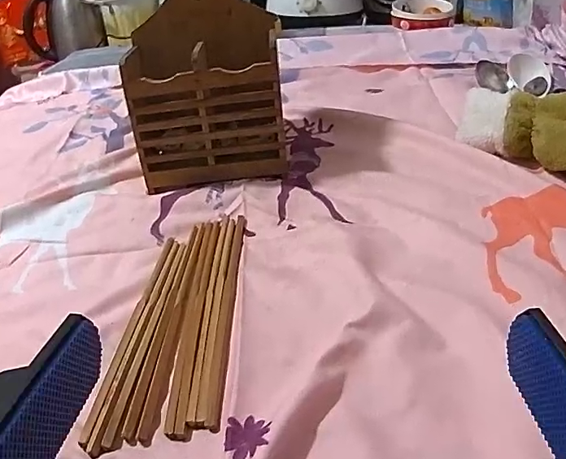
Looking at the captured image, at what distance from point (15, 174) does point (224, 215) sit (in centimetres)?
30.2

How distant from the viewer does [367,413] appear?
263mm

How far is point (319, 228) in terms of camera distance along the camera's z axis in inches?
15.98

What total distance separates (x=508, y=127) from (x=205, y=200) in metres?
0.29

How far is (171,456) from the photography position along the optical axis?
25.2 cm

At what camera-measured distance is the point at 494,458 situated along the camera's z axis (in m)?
0.23

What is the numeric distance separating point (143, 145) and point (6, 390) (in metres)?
0.40

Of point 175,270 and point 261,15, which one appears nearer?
point 175,270

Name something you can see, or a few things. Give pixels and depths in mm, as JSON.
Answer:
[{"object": "wooden holder", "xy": [207, 98], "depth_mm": 440}, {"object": "folded cloths", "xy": [557, 135], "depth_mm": 397}, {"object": "spoons", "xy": [493, 73], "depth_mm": 619}]

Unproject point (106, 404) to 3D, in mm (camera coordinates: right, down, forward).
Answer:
(-108, 110, 281)

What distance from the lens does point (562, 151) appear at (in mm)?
395

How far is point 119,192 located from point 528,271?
386 mm

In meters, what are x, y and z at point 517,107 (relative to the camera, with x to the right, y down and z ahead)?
(0.225, -0.113, 0.432)

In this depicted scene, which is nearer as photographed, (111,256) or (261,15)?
(111,256)

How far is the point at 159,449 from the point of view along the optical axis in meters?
0.26

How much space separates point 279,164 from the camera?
1.567 feet

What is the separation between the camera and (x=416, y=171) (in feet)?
1.50

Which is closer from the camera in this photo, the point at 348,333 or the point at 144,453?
the point at 144,453
